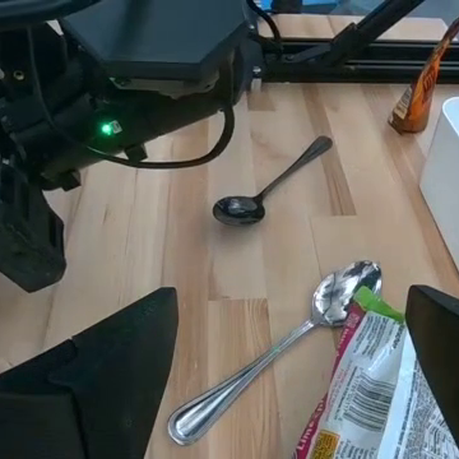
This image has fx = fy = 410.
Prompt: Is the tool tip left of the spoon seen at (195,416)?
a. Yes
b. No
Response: b.

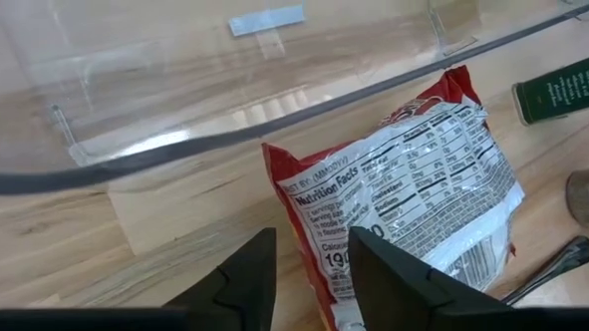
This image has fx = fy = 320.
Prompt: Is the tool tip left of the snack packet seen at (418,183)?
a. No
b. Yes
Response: b.

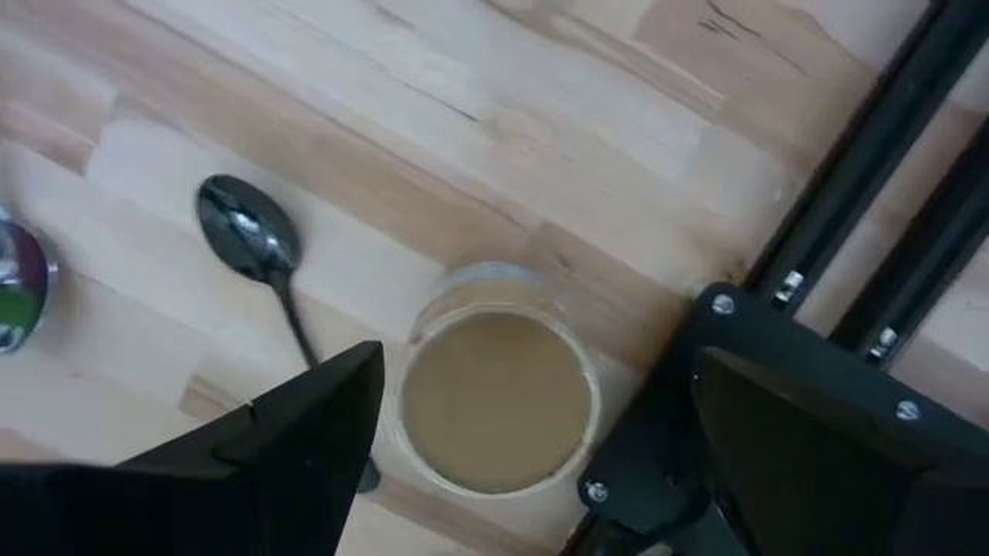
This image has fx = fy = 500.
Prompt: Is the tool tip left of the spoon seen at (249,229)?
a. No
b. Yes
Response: a.

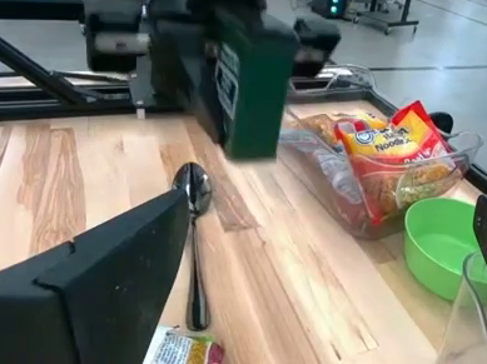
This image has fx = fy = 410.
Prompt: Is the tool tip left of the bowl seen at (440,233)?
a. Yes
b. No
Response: a.

